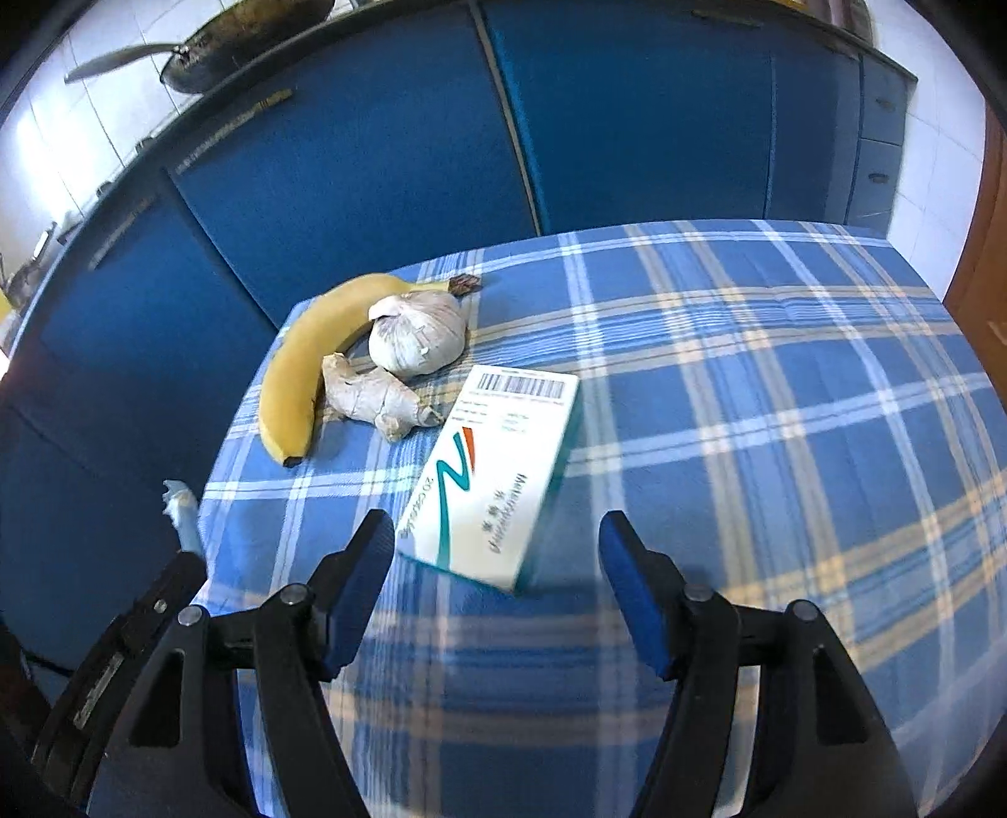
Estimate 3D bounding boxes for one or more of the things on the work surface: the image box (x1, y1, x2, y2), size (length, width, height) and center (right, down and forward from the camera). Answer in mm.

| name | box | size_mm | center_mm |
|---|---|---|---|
| ginger root | [322, 353, 443, 442] | [88, 27, 24] | [-68, -4, 188] |

